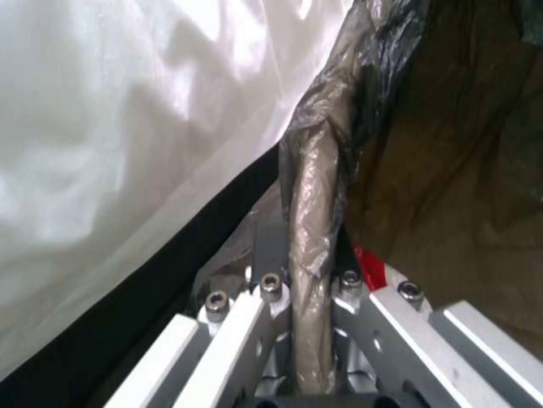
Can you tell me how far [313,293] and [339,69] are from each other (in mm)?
73

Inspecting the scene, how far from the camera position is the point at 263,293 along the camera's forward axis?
0.10 meters

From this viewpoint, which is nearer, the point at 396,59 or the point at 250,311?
the point at 250,311

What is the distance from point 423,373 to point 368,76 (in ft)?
0.31

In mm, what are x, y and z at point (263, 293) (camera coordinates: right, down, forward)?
(-3, 23, 99)

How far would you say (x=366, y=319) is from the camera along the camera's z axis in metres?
0.09

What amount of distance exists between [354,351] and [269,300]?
0.03 metres

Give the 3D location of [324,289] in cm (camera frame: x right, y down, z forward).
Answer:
(1.9, 2.3, 10.0)

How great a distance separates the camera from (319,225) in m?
0.10

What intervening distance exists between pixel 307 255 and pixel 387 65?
0.259 feet

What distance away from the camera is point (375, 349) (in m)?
0.09

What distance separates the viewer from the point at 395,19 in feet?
0.41

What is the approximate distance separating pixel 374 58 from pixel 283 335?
0.10 metres

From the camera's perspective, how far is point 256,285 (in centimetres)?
10.2

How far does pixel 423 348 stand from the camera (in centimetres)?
7.0

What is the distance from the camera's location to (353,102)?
120 millimetres

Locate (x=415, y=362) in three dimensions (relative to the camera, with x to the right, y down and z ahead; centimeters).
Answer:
(3.7, 3.0, 7.1)

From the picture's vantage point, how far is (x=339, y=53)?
4.92 inches
